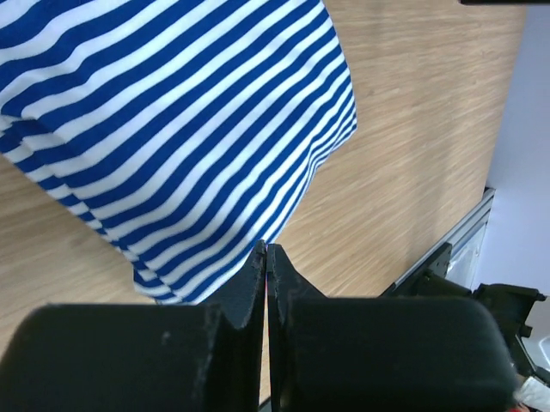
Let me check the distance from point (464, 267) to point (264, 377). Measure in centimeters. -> about 66.7 cm
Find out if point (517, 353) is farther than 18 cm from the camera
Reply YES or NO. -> YES
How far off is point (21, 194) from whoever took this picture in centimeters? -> about 13.1 cm
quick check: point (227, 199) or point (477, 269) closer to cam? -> point (227, 199)
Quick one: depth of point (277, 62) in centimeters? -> about 16.2 cm
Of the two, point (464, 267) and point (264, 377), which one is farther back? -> point (464, 267)
